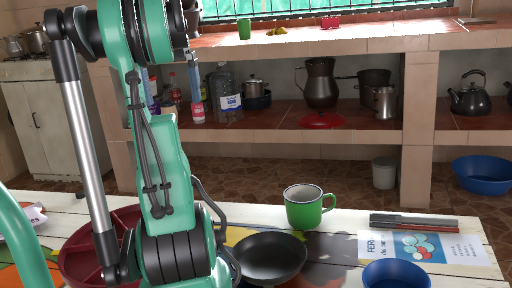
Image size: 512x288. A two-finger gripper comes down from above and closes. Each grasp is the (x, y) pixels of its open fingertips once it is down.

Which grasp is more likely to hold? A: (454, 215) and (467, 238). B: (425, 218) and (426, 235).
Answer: B

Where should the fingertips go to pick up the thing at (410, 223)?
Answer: [[417, 215], [425, 237]]

